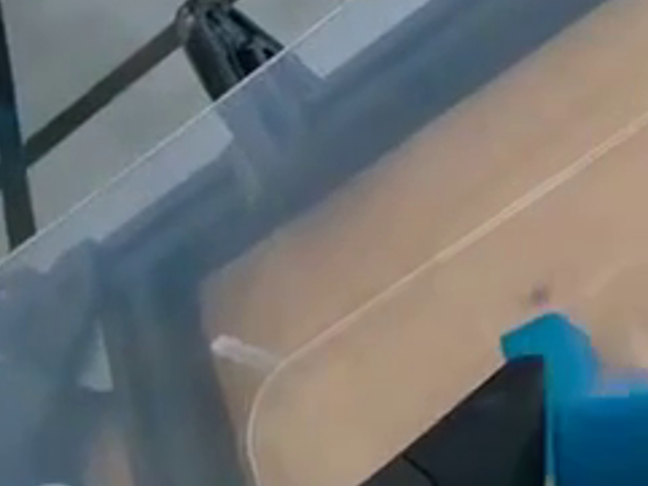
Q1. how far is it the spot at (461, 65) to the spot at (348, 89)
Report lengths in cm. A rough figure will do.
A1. Estimated: 4 centimetres.

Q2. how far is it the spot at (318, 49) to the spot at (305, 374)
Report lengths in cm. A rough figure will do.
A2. Estimated: 9 centimetres.

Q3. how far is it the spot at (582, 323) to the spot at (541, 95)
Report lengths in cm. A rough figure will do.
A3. Estimated: 7 centimetres.

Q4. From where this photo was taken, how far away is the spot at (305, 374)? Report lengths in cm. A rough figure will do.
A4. Somewhere near 24 centimetres.

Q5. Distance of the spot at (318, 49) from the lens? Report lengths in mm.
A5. 195 millimetres or so.

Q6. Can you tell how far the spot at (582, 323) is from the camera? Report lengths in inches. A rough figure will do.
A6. Close to 8 inches.

